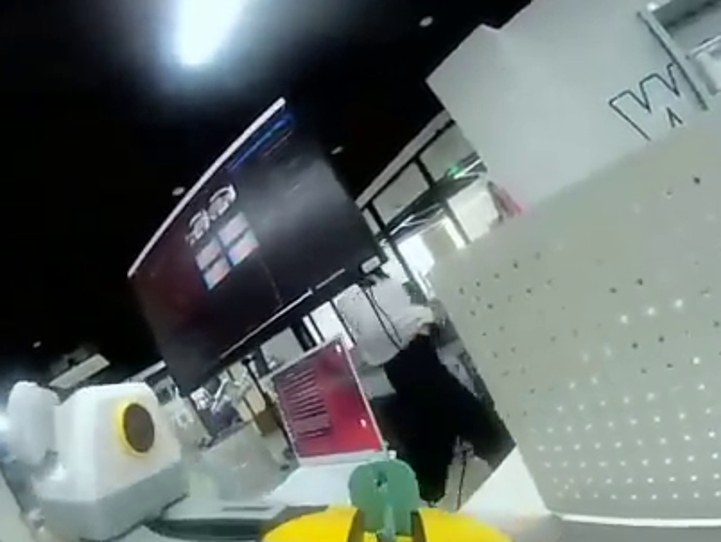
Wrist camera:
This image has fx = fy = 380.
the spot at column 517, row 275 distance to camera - 0.324 metres
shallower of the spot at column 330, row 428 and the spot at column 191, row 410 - the spot at column 330, row 428
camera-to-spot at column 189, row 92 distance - 1.948 metres
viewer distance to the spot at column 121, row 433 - 0.127 metres
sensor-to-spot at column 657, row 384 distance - 0.236 metres
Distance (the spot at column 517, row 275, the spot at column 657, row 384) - 0.163 metres
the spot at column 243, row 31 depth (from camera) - 1.723 metres
